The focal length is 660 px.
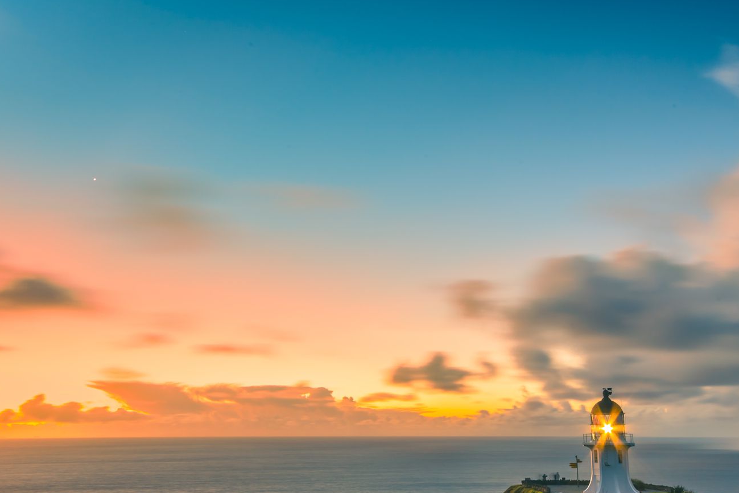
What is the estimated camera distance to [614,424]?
4677cm

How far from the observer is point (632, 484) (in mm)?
50388

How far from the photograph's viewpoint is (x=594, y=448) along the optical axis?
157ft

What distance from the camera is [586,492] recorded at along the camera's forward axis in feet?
156
